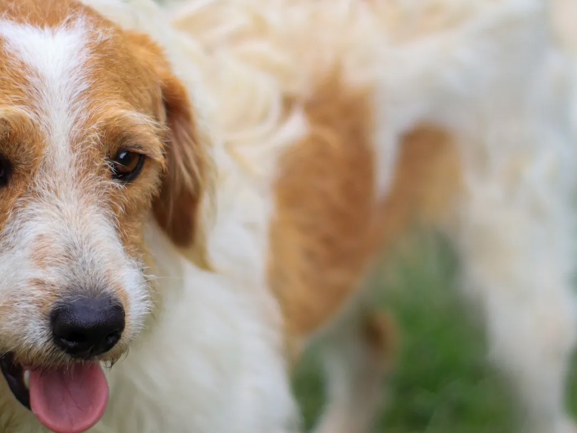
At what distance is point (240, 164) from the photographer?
3116 mm

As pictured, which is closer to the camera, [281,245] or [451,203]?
[281,245]

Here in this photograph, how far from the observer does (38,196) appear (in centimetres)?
232

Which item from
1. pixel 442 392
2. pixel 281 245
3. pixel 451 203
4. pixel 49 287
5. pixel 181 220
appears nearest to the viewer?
pixel 49 287

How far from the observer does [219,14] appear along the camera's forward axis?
11.5 feet

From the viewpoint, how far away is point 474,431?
15.7 feet

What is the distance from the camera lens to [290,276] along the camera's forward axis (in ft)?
10.9

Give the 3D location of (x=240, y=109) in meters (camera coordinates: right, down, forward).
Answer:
(-0.16, -0.34, 3.24)

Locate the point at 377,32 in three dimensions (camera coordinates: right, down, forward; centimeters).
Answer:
(32, -65, 360)

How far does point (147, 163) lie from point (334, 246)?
1.15 metres

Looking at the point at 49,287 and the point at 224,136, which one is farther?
the point at 224,136

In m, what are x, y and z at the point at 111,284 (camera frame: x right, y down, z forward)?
(-0.40, 0.15, 2.29)

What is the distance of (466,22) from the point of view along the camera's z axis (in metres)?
3.75

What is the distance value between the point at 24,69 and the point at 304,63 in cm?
134

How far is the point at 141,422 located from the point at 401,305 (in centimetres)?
274

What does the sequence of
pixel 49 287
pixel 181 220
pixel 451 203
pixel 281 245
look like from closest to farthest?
pixel 49 287 → pixel 181 220 → pixel 281 245 → pixel 451 203

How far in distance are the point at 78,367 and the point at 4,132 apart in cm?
62

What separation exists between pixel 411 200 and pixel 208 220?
1275mm

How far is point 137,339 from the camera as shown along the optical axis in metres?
2.46

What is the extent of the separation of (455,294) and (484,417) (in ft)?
2.96

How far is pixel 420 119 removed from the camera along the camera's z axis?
3.73 meters

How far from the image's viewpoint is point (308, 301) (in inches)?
136
